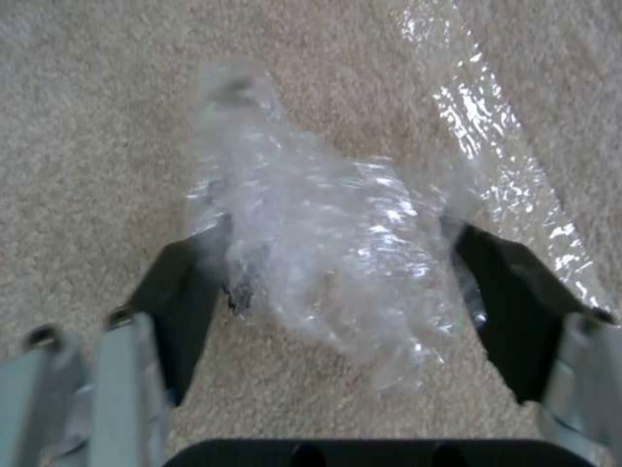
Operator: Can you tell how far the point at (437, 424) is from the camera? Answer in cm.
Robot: Maybe 15.2 centimetres.
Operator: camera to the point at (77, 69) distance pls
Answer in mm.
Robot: I'd say 155 millimetres.
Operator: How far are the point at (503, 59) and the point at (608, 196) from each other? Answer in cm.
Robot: That's roughly 8.2 centimetres.
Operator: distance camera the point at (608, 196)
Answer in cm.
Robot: It's 17.5 centimetres away.
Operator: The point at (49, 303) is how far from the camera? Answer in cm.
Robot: That's 13.9 centimetres.
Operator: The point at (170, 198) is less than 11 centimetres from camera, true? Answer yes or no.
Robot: No
